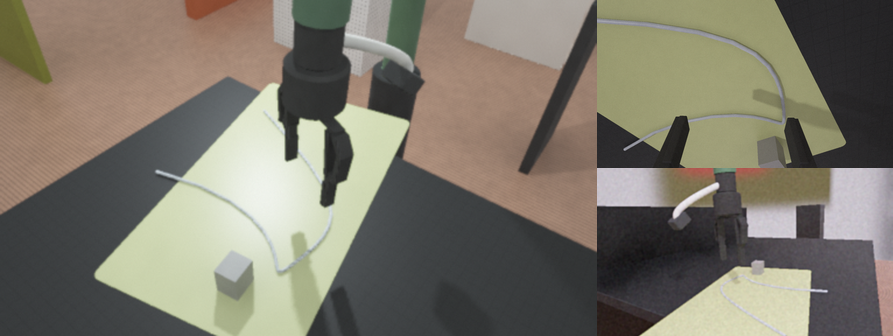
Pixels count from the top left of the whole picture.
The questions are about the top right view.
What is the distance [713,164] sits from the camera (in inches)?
12.84

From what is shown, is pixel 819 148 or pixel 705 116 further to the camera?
pixel 819 148

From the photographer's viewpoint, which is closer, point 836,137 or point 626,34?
point 626,34

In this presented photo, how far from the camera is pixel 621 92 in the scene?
0.742ft

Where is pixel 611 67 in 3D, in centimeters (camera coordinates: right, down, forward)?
(-15.0, -1.9, 20.5)

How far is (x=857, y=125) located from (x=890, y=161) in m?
0.129

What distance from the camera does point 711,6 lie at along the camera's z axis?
165 millimetres

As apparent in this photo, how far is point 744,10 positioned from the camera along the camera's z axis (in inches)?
6.56

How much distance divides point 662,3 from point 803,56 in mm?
147

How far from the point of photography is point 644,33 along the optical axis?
181 mm

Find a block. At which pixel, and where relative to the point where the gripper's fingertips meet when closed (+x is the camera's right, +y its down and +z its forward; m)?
(770, 153), offset (0.043, 0.065, 0.103)

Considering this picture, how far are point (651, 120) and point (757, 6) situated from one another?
8.24 inches

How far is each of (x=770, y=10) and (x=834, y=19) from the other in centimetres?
6.1

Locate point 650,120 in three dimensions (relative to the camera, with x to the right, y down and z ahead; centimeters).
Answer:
(-13.4, 5.2, 25.8)

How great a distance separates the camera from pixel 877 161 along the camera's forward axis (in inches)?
12.54

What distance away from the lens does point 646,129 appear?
269 millimetres

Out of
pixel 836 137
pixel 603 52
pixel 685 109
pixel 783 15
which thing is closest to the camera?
pixel 783 15

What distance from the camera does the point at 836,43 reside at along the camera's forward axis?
18.6 cm
